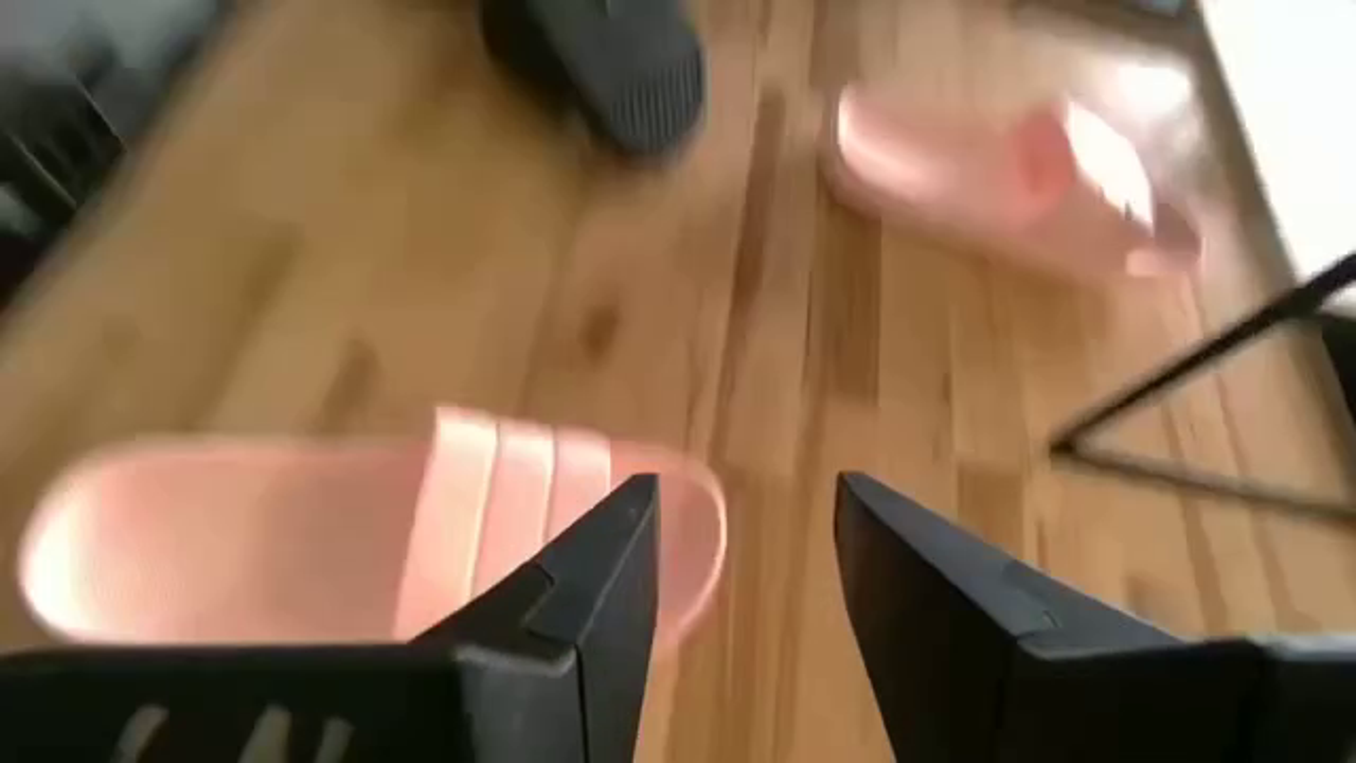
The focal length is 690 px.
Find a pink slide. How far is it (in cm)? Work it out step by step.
Pixel: (208, 541)
Edges: (31, 522), (726, 533)
Apparent size = √((726 − 31)² + (533 − 522)²) = 695 px
Physical size ≈ 27.2 cm
Distance from the camera = focal length × physical size / apparent size = 690 × 27.2 / 695 = 27.0 cm
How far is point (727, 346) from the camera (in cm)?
36.0
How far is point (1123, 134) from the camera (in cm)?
51.7
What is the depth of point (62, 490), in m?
0.264
